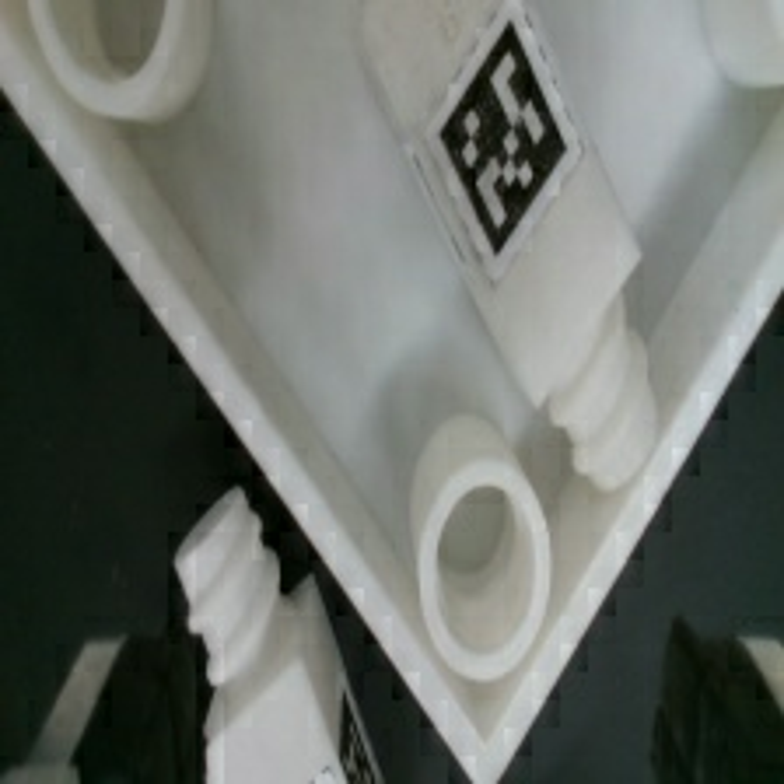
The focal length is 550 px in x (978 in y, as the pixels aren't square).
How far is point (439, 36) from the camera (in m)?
0.12
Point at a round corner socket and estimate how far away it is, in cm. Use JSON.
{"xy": [491, 561], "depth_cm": 16.0}
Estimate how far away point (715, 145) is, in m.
0.16
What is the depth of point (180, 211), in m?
0.15
